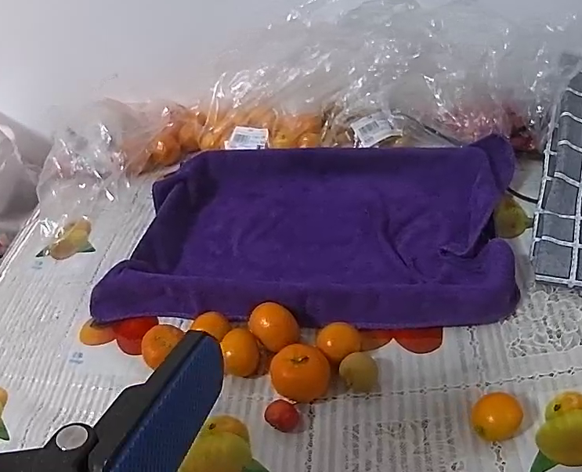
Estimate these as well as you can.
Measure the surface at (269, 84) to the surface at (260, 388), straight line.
About 404 mm apart.
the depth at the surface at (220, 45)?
About 651 mm from the camera.
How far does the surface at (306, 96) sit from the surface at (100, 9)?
Around 361 mm, point to point.
